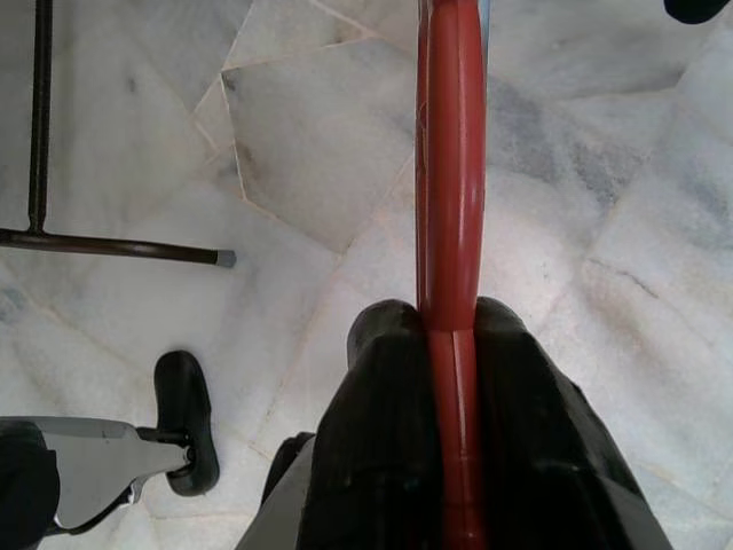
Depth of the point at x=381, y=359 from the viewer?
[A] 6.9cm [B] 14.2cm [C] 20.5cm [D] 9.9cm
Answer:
A
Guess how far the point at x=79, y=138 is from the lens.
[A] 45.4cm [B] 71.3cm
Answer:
B
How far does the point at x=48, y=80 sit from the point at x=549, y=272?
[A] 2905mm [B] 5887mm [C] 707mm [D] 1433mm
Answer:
C
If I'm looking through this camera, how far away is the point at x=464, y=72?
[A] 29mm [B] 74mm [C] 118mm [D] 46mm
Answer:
B
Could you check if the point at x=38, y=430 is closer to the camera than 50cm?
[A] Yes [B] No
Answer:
A
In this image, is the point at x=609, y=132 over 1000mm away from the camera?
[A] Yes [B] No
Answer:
B
